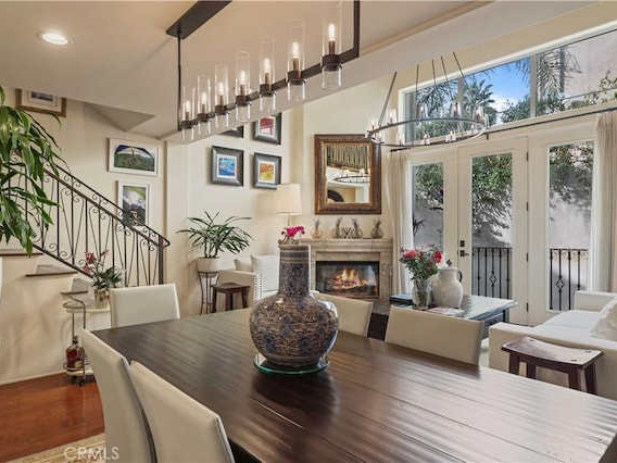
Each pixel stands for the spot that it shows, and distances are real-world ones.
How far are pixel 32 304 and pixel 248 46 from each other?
109 inches

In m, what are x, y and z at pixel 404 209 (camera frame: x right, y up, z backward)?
(1.47, 0.34, -6.01)

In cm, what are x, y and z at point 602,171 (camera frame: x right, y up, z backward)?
(313, 64, -427)

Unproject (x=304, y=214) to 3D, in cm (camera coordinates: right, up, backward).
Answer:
(-7, 28, -640)

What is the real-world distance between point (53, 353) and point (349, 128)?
506 centimetres

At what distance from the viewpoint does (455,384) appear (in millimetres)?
1381

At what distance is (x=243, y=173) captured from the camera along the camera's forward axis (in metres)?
5.94

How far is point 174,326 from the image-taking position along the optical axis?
2.16 m

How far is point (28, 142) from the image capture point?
2490 millimetres

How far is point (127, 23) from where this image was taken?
2.17 metres

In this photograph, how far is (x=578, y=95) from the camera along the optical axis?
474cm

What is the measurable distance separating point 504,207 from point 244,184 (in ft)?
12.1

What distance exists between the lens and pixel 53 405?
2.78 meters

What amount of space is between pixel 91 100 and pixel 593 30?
5478 millimetres

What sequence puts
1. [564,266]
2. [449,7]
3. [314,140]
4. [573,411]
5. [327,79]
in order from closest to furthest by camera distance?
[573,411], [327,79], [449,7], [564,266], [314,140]

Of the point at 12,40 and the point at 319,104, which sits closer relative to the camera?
the point at 12,40

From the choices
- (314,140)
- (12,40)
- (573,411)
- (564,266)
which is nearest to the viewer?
(573,411)

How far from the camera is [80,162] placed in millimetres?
4378

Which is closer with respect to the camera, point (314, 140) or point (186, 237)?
point (186, 237)

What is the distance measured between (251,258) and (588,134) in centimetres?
434

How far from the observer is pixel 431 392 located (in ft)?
4.27

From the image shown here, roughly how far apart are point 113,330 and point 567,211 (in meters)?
5.04

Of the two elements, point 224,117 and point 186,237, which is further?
point 186,237
